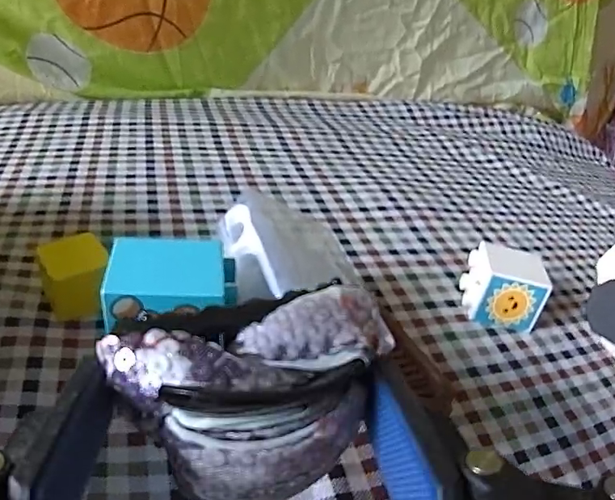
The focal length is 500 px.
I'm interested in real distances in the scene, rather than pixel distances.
Between point (215, 342) and point (314, 473), the distance is 4 centimeters.
Between point (61, 163) and point (286, 469), the distance is 30 centimeters.
Between point (335, 78) and point (130, 363), the distance is 48 centimeters.
The distance from the camera to point (61, 163) is 32 centimeters.
The camera sees point (215, 342) at a depth of 11 centimeters.
The picture puts point (314, 473) at a depth of 10 centimeters.
